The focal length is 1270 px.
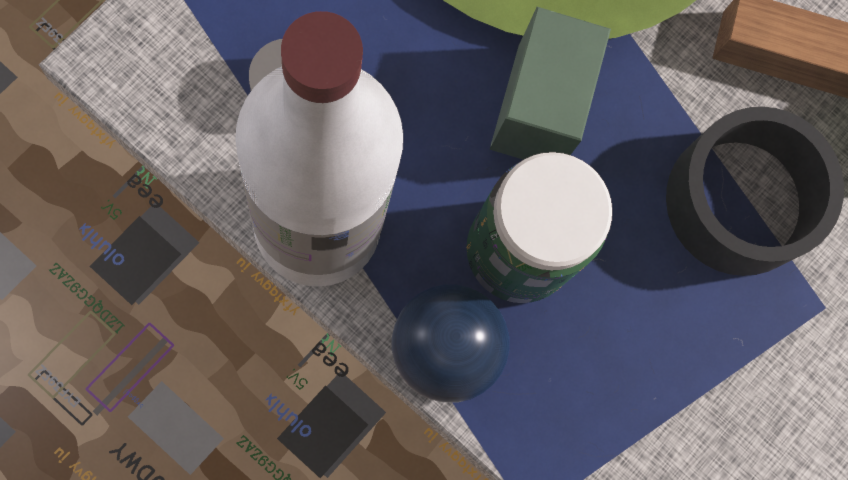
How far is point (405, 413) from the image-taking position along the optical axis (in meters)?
1.347

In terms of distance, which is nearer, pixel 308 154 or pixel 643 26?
pixel 308 154

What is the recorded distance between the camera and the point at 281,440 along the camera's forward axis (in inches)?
52.36

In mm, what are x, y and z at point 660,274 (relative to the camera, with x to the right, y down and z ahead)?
(144, 21, 770)

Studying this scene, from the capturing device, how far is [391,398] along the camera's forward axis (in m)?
1.349

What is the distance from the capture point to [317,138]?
521 mm

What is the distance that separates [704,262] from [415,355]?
19.9 cm

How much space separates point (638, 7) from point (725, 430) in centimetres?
26.4

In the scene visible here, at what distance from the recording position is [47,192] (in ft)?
4.464

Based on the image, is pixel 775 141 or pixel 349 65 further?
pixel 775 141

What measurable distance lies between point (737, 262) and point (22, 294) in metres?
0.851

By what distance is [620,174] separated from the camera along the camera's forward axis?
0.780 m

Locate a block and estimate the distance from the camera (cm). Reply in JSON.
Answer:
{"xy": [550, 86], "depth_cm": 71.7}

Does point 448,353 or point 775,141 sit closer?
point 448,353

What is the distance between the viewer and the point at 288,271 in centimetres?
72.1

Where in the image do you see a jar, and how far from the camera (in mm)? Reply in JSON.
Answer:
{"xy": [539, 227], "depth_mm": 650}

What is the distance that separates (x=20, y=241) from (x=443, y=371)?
31.39 inches

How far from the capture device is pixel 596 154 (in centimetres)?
78.2

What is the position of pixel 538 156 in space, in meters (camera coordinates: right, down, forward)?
(0.059, -0.043, 0.658)
